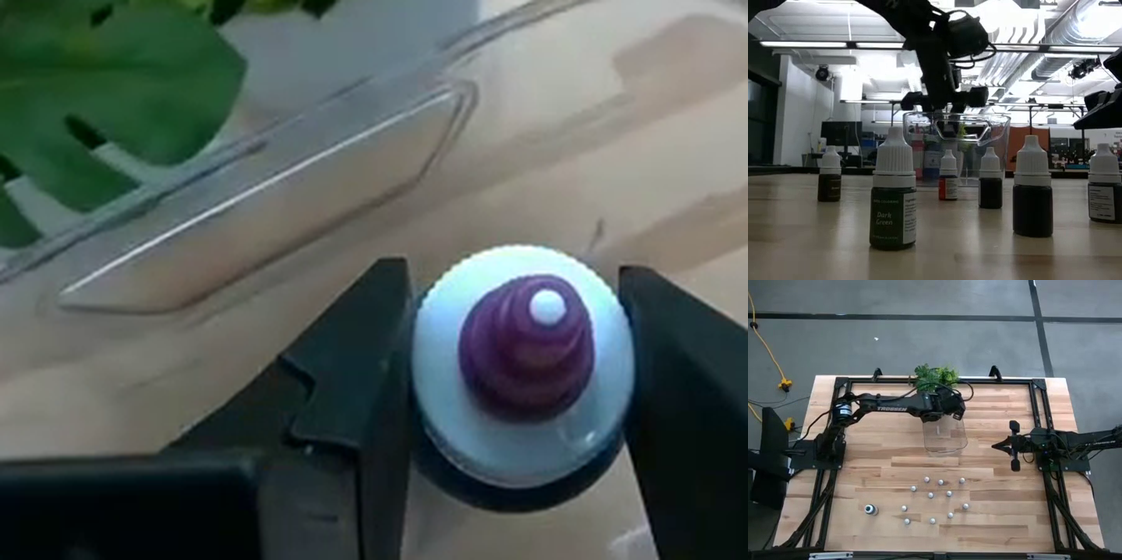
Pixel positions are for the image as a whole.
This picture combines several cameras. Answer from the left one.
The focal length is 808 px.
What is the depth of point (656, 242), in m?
0.23
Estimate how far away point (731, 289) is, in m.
0.22
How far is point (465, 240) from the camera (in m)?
0.23
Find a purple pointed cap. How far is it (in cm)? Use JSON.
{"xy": [522, 367], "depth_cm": 8.2}
